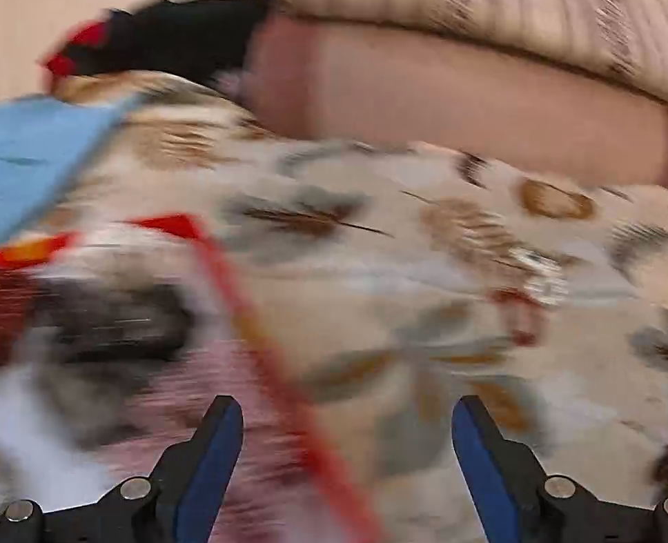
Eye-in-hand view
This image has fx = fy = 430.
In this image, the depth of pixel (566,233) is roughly 41.4cm.
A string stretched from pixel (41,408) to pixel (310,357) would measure 16.0cm.
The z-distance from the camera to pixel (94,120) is 48.0cm.
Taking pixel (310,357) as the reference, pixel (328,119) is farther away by 35.2cm.
